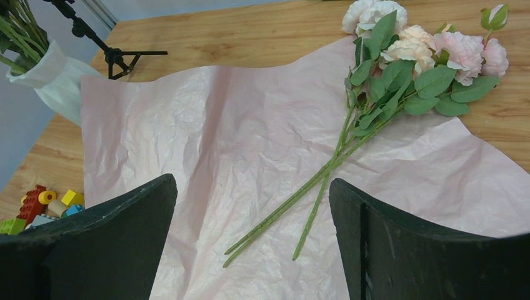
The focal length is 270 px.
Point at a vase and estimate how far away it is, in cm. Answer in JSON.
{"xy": [54, 76], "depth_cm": 32.5}
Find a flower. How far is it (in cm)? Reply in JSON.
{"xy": [494, 53], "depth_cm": 33.9}
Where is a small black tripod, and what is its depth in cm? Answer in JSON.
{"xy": [82, 30], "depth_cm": 54.3}
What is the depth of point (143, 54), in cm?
64.0
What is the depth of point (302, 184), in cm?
38.5
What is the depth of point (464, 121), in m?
0.358
